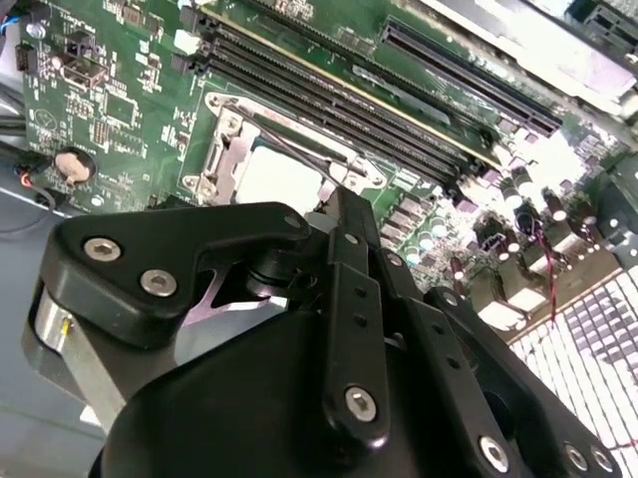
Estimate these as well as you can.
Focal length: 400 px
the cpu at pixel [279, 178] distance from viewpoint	0.22 m.
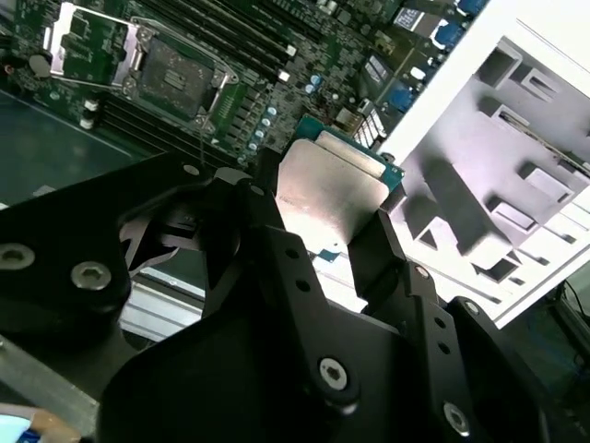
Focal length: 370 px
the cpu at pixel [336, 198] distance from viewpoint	0.15 m.
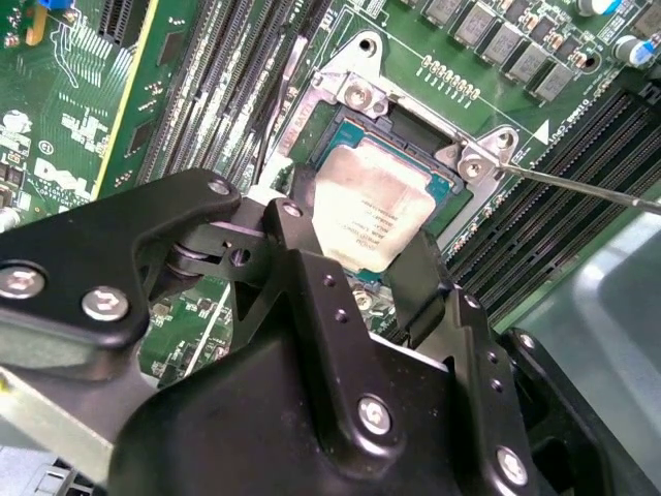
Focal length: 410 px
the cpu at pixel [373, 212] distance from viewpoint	0.15 m.
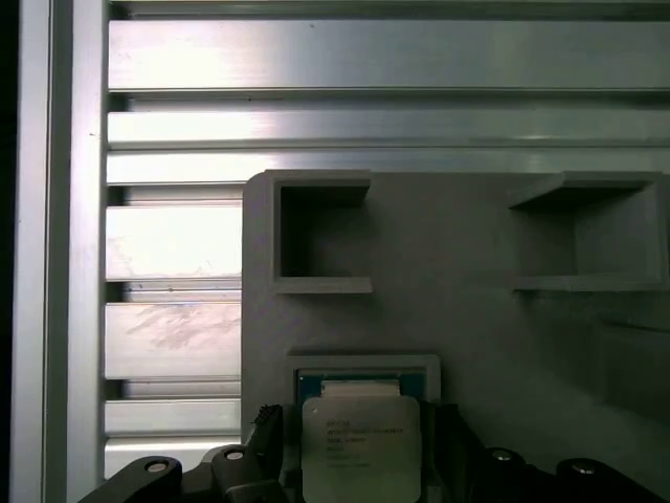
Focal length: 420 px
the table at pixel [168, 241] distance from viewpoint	0.17 m.
